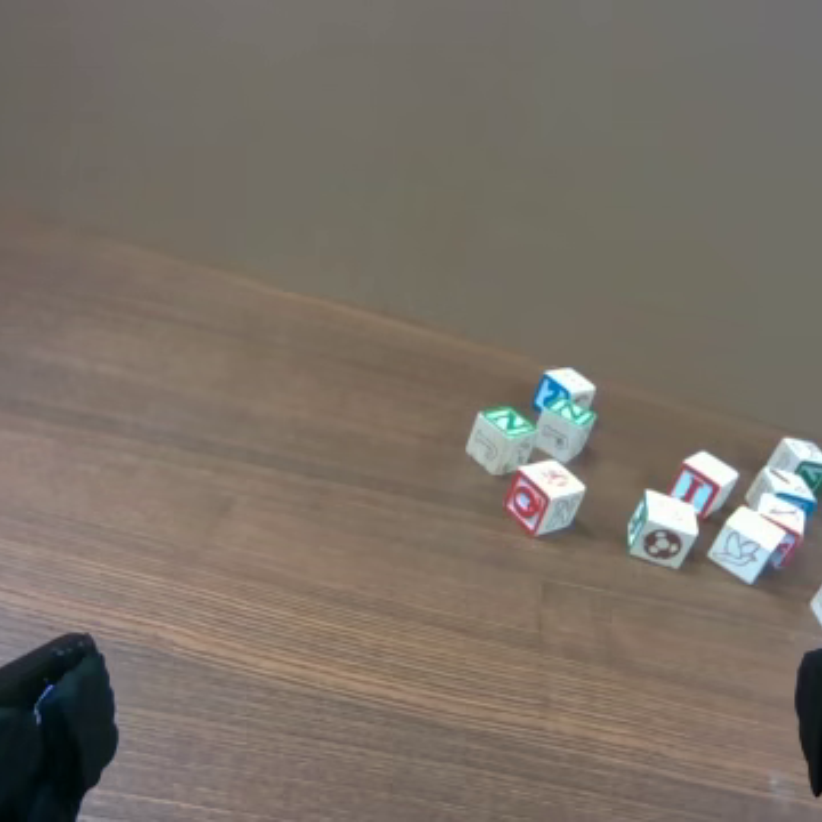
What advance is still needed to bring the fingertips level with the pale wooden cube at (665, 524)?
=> ~277 mm
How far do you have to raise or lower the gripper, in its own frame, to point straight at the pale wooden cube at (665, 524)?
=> Down 168 mm
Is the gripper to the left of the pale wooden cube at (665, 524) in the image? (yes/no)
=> Yes
